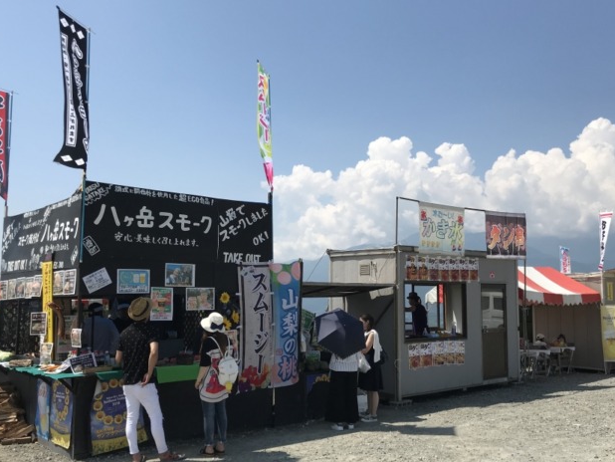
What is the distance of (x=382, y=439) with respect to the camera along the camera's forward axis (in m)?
7.70

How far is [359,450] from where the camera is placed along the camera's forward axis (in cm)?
714

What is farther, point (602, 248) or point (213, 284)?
point (602, 248)

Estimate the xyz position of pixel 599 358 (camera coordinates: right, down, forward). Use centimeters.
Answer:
(744, 326, 1484)

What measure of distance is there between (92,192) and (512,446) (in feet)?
20.0

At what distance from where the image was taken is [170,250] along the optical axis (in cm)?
823

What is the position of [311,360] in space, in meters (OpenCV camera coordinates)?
(0.07, 2.04, 9.33)

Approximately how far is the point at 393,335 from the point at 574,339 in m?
7.48

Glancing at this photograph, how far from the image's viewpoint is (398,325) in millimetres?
10496

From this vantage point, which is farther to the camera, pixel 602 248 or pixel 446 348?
pixel 602 248

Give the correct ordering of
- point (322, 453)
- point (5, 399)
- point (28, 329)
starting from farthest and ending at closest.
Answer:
point (28, 329), point (5, 399), point (322, 453)

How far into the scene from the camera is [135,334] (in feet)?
22.0

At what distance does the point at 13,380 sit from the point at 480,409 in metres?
7.19

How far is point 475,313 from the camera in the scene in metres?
11.8

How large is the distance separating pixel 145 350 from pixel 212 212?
2638mm

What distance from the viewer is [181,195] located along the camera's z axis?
850cm

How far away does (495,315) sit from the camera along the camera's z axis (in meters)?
12.3

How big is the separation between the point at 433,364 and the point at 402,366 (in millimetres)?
823

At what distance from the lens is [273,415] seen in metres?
8.63

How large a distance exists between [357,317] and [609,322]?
740 centimetres

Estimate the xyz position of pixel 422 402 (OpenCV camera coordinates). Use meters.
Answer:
(2.07, 3.10, 10.63)

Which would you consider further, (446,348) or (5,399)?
(446,348)

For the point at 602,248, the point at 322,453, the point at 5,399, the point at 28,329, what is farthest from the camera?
the point at 602,248
